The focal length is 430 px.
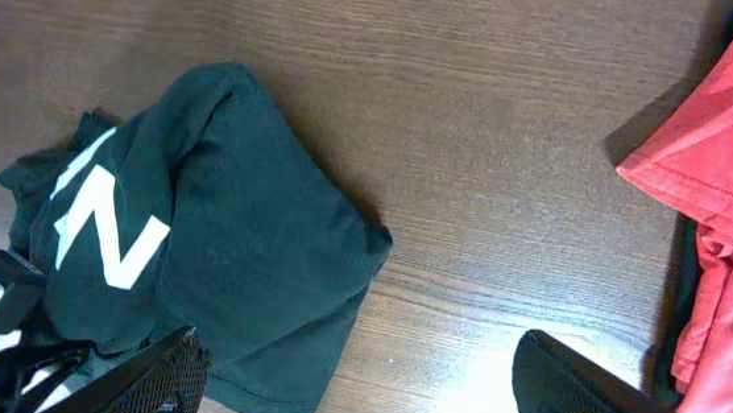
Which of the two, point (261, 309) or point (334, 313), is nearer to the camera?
point (261, 309)

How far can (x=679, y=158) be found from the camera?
0.293 m

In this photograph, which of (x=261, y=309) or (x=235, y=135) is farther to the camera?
(x=261, y=309)

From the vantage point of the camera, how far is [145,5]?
0.332 meters

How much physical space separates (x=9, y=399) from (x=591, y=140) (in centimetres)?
41.5

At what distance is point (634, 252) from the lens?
1.030 ft

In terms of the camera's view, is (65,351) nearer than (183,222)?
No

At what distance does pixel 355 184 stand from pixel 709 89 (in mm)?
246

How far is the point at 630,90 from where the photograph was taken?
30.1 cm

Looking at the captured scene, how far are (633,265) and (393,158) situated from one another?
0.192 m

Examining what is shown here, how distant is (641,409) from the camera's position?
0.200 feet

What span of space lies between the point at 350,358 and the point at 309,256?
11.3cm

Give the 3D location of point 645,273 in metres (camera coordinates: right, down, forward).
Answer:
(0.203, 0.049, 0.315)

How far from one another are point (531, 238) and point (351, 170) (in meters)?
0.144

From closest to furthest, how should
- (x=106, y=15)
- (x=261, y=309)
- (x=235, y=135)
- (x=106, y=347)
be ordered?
(x=235, y=135) → (x=261, y=309) → (x=106, y=347) → (x=106, y=15)

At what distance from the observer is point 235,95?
0.255m

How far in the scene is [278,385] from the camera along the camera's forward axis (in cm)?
33.3

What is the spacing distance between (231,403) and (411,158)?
0.243 metres

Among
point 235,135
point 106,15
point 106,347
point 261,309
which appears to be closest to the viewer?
point 235,135

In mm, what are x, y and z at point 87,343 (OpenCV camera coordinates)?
(-211, 104, 321)

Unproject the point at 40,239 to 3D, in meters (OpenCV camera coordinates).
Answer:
(-0.238, 0.024, 0.306)

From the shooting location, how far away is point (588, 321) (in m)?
0.323

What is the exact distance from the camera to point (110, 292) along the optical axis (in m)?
0.289
